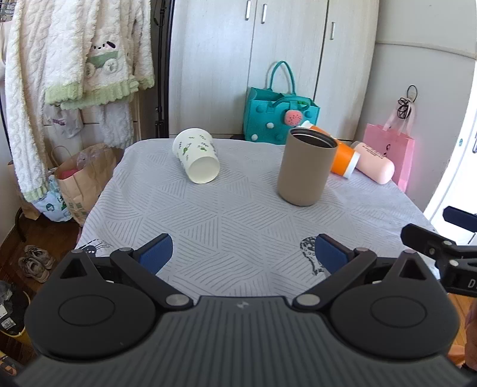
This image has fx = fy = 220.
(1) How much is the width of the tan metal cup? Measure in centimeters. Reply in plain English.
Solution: roughly 7.0 cm
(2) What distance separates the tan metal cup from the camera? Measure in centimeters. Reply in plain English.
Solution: Looks like 27.3 cm.
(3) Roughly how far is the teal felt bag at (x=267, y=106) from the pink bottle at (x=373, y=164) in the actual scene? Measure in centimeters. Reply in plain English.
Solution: They're about 48.2 cm apart.
